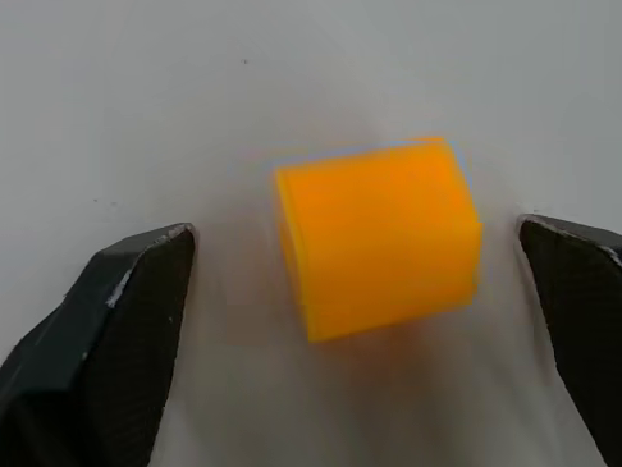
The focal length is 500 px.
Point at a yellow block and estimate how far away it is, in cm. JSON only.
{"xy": [380, 228], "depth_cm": 8.3}
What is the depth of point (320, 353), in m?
0.10
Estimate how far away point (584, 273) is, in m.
0.08
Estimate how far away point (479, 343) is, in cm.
10.0
